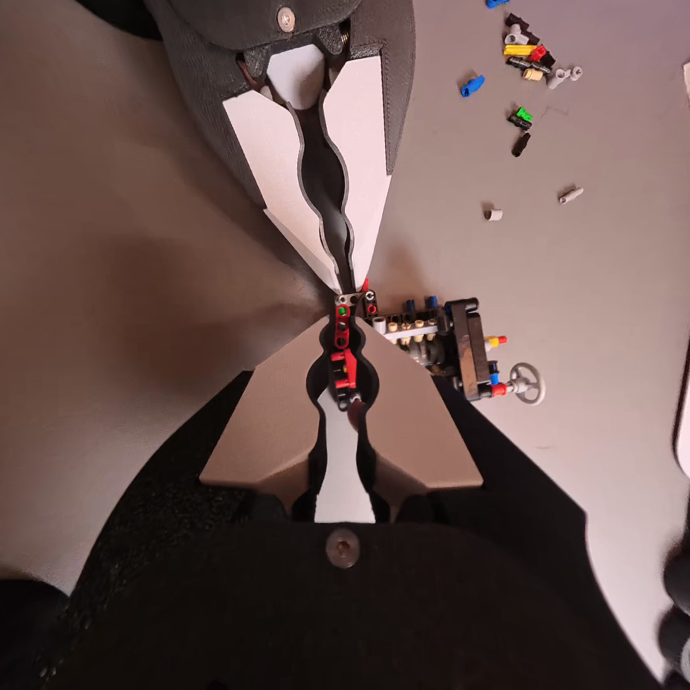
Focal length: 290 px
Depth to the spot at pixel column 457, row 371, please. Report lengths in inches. 6.3 inches
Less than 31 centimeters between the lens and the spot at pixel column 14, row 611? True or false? true
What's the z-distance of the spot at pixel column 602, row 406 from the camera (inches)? 8.4 inches
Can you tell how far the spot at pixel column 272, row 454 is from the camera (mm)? 69 millimeters
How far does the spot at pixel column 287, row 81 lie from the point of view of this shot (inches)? 5.0 inches
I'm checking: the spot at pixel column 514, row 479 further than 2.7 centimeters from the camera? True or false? true
